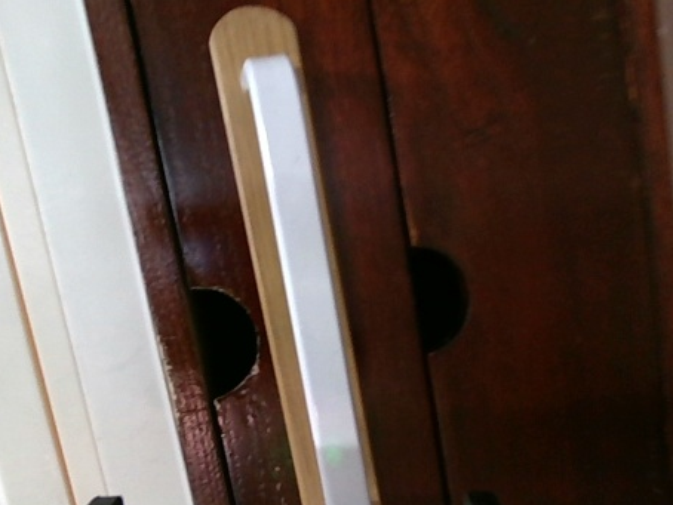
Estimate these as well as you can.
The estimated depth of the handle at <306, 311> from the camera is 17.4 cm.
In camera coordinates, the surface at <282, 348> has a depth of 19.9 cm.
From the surface at <211, 89> to the handle at <306, 311> it is 8.2 cm.
The distance from the camera to the surface at <441, 385> is 21.5 cm.
The surface at <211, 89> sits 19.5 cm from the camera.
The surface at <569, 213> and the surface at <378, 465> are 12.0 cm apart.
The camera depth at the surface at <569, 213> is 21.9 cm.
The vector from the surface at <200, 74> to the surface at <441, 385> has a length of 14.0 cm.
